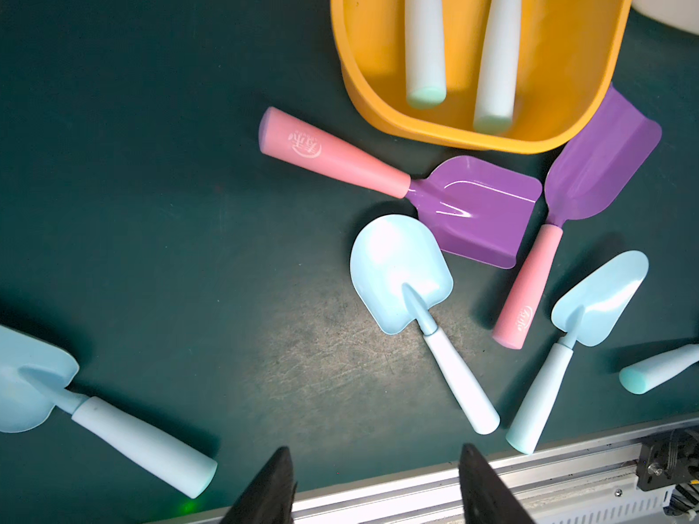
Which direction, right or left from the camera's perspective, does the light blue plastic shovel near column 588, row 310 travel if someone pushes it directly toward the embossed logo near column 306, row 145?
Left.

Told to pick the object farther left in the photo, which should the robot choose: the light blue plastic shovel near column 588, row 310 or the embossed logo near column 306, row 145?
The embossed logo.

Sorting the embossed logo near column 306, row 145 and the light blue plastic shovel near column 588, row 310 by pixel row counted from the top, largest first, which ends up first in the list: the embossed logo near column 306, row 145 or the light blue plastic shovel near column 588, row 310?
The light blue plastic shovel.

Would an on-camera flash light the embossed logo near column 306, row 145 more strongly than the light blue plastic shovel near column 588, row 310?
Yes.

